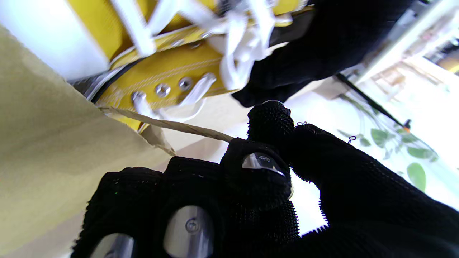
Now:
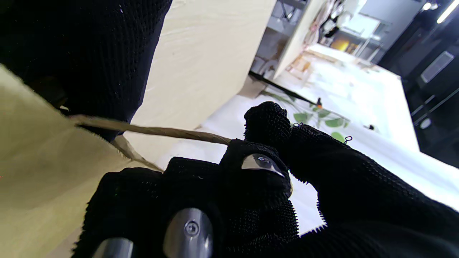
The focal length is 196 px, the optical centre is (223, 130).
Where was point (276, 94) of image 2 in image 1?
[357, 101]
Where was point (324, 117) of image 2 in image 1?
[408, 143]
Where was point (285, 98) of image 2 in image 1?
[367, 108]
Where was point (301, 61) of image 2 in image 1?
[394, 73]
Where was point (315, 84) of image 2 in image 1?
[402, 103]
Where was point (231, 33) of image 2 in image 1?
hidden
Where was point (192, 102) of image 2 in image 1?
hidden
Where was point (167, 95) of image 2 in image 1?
hidden
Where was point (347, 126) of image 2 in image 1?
[435, 161]
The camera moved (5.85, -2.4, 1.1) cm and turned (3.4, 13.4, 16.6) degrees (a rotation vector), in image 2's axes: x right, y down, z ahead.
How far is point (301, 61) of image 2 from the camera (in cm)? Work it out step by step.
Same point in image 1: (394, 73)
Lens distortion: small
With the camera's turn undone = (394, 73) rotated by (-3.4, -13.4, -16.6) degrees = (307, 59)
Shift in x = 307 − 301 = 6 px, too small to triangulate
Depth by eye ≈ 145.3 cm
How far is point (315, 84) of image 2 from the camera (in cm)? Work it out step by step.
Same point in image 1: (402, 103)
Lens distortion: small
With the camera's turn undone = (402, 103) rotated by (-3.4, -13.4, -16.6) degrees = (320, 82)
Shift in x = 320 − 315 = 5 px, too small to triangulate
Depth by eye ≈ 125.5 cm
